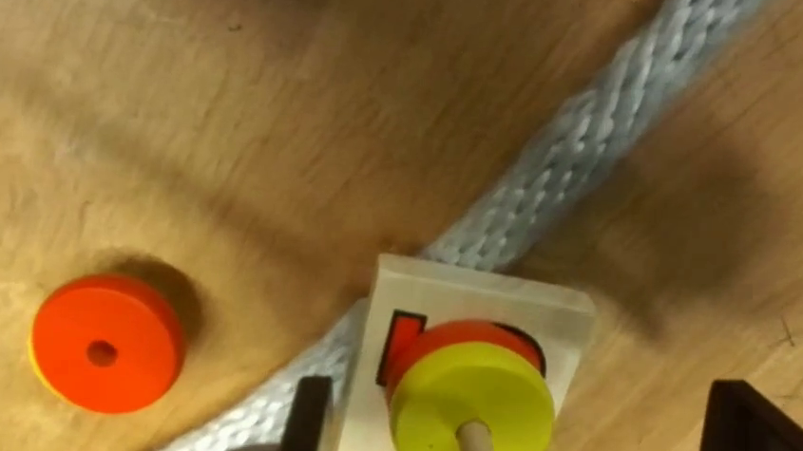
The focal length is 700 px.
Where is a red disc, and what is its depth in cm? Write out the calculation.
Location: (106, 338)
Edge pixels: (45, 301), (171, 385)
Apparent size = √((171 − 45)² + (385 − 301)²) = 151 px
True size ≈ 3.6 cm
Distance from the camera = focal length × true size ÷ apparent size = 700 × 3.6 ÷ 151 = 16.7 cm
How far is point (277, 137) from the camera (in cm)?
17.1
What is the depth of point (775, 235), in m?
0.18
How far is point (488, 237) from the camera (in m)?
0.17
